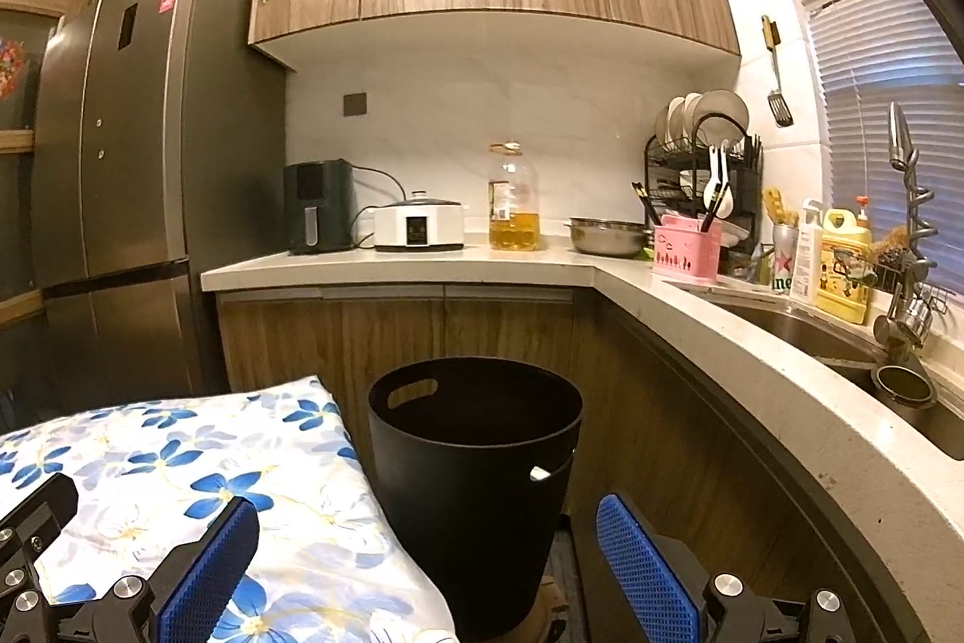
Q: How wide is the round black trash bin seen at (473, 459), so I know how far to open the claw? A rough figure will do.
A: 19 centimetres
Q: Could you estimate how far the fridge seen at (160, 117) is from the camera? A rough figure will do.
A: 70 centimetres
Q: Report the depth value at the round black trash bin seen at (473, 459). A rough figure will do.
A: 33 centimetres
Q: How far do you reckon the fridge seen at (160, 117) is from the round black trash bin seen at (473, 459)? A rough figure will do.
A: 104 centimetres
